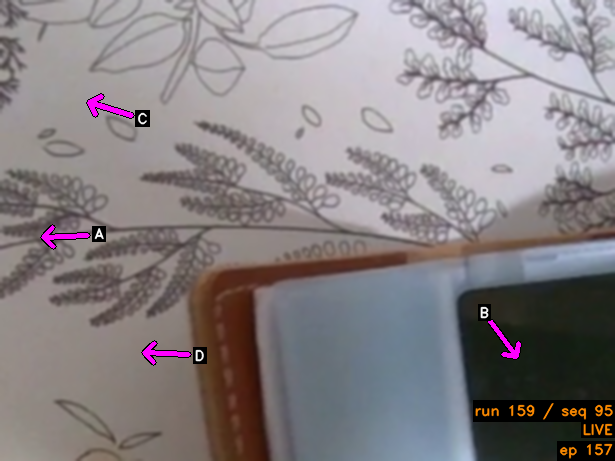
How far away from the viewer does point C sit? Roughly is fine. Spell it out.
Fourteen centimetres.
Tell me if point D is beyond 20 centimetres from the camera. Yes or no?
No.
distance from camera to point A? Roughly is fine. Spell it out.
Fourteen centimetres.
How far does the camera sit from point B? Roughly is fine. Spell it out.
Fourteen centimetres.
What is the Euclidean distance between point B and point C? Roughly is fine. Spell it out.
Nine centimetres.
